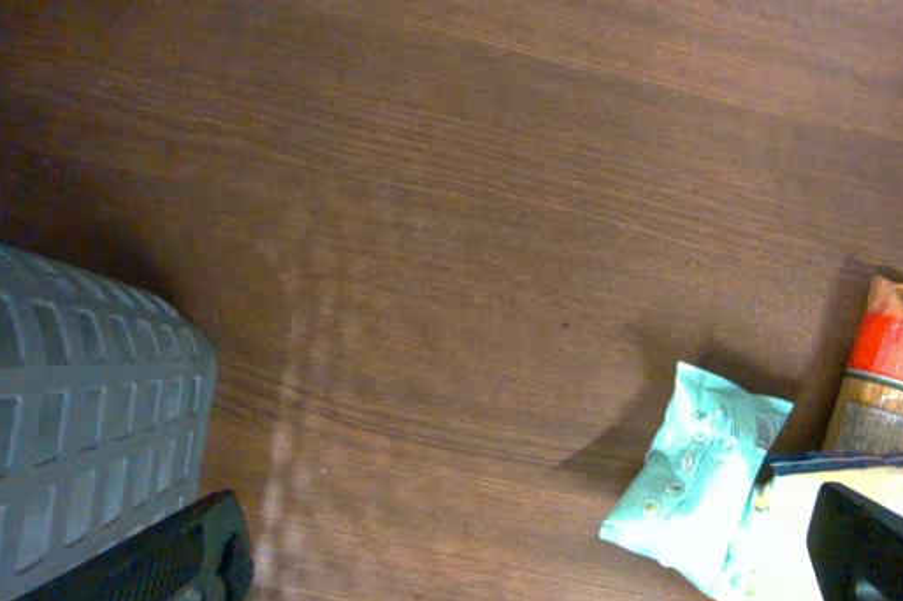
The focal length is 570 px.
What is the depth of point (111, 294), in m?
0.270
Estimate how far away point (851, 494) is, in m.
0.086
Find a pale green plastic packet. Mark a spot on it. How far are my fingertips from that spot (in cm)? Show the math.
Where the fingertips would meet: at (527, 519), depth ≈ 9.5 cm
Pale green plastic packet: at (677, 519), depth ≈ 33.2 cm
Ahead = object depth − fingertip depth = 33.2 − 9.5 = 23.7 cm
Right of the fingertips ≈ 8.5 cm
Down from the fingertips ≈ 8.4 cm
Distance = √(ahead² + right² + down²) = √(23.7² + 8.5² + 8.4²) = 26.5 cm
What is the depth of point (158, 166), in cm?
36.9
